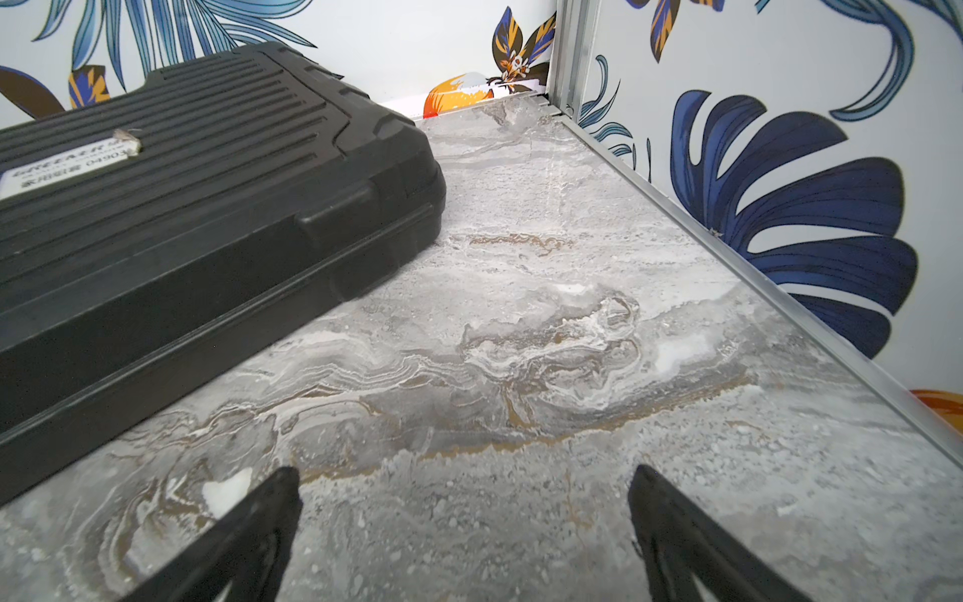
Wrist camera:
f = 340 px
Along the line the hand is pointing, how far ahead of the fingertips does the ribbed black plastic case @ (x=168, y=260) lie, in metres? Roughly is fine.
=> 0.07
Does the end effector need a leftward or rightward shift to align with the ribbed black plastic case @ (x=168, y=260)?
=> left
What vertical offset, in the gripper frame, lies between the ribbed black plastic case @ (x=168, y=260) and the gripper's approach axis, in metres? Roughly is fine. Count up as positive.
=> 0.04
